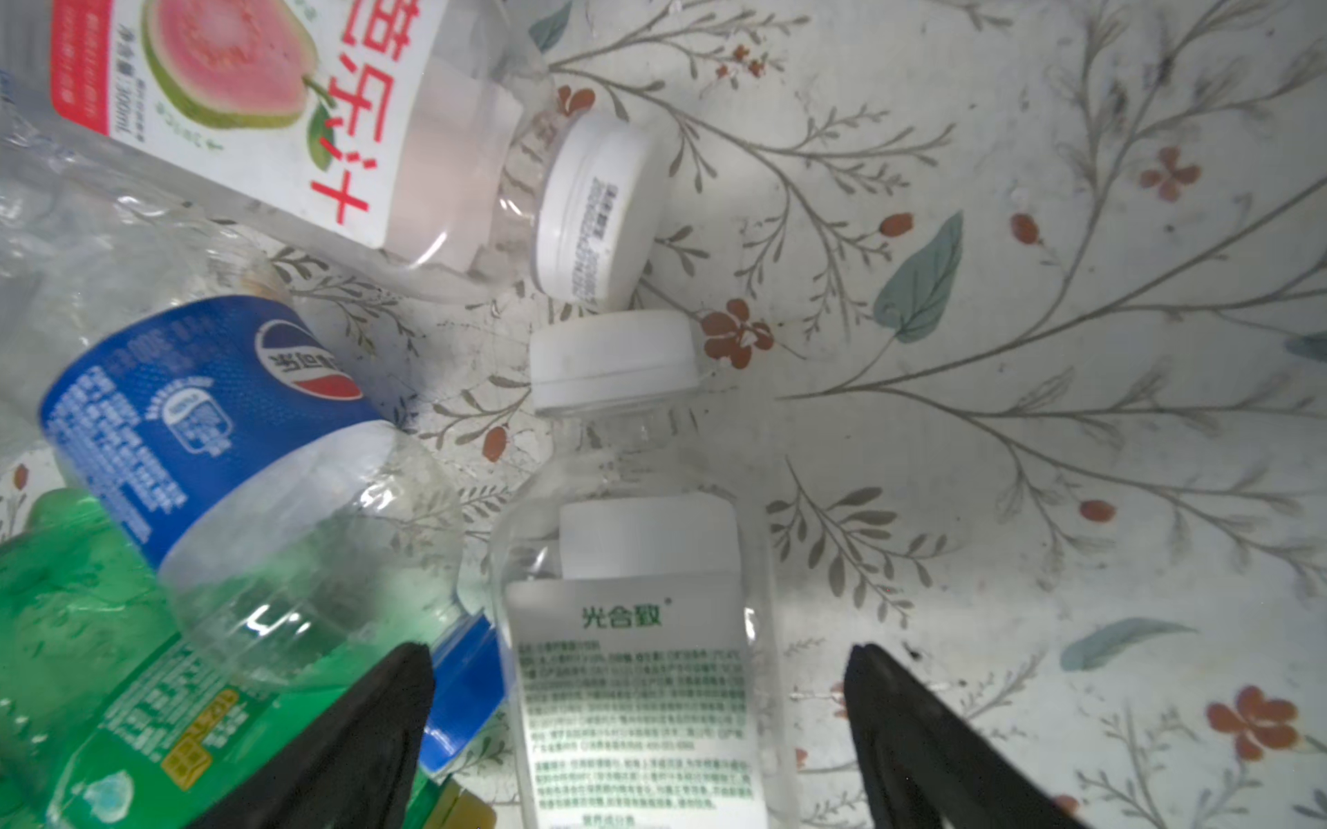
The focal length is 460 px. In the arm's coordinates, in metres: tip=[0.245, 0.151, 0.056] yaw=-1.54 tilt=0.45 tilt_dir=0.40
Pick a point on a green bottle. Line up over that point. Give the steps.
Green bottle: pixel (131, 735)
Going straight down, the gripper lands at: (637, 658)
Offset right in the picture ≈ -0.113 m
Offset up in the picture ≈ -0.021 m
Picture right, in the arm's axes = (cos(yaw), sin(yaw)) = (cos(-1.54), sin(-1.54)) = (0.031, -1.000)
Picture up, in the arm's axes = (-sin(yaw), cos(yaw)) = (1.000, 0.031)
Move = offset right × picture right + offset up × picture up = -0.113 × (0.031, -1.000) + (-0.021) × (1.000, 0.031) = (-0.025, 0.112) m
Goal = tip + move = (0.245, 0.151) + (-0.025, 0.112) = (0.220, 0.263) m
Length of the move = √((-0.025)² + 0.112²) = 0.115 m
Lined up before the move (within 0.02 m)? 0.115 ≥ 0.02, so no
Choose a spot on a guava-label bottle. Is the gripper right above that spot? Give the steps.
Guava-label bottle: pixel (629, 548)
Going straight down, the gripper lands at: (637, 658)
Offset right in the picture ≈ -0.001 m
Offset up in the picture ≈ 0.022 m
Picture right, in the arm's axes = (cos(yaw), sin(yaw)) = (cos(-1.54), sin(-1.54)) = (0.031, -1.000)
Picture up, in the arm's axes = (-sin(yaw), cos(yaw)) = (1.000, 0.031)
Move = offset right × picture right + offset up × picture up = -0.001 × (0.031, -1.000) + 0.022 × (1.000, 0.031) = (0.022, 0.002) m
Goal = tip + move = (0.245, 0.151) + (0.022, 0.002) = (0.267, 0.153) m
Length of the move = √(0.022² + 0.002²) = 0.022 m
Lined up (within 0.02 m)? 0.022 ≥ 0.02, so no
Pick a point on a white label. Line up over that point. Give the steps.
White label: pixel (638, 709)
Going straight down, the gripper lands at: (637, 658)
Offset right in the picture ≈ 0.001 m
Offset up in the picture ≈ -0.011 m
Picture right, in the arm's axes = (cos(yaw), sin(yaw)) = (cos(-1.54), sin(-1.54)) = (0.031, -1.000)
Picture up, in the arm's axes = (-sin(yaw), cos(yaw)) = (1.000, 0.031)
Move = offset right × picture right + offset up × picture up = 0.001 × (0.031, -1.000) + (-0.011) × (1.000, 0.031) = (-0.011, -0.001) m
Goal = tip + move = (0.245, 0.151) + (-0.011, -0.001) = (0.234, 0.150) m
Length of the move = √((-0.011)² + (-0.001)²) = 0.011 m
Lined up before the move (within 0.02 m)? 0.011 < 0.02, so yes
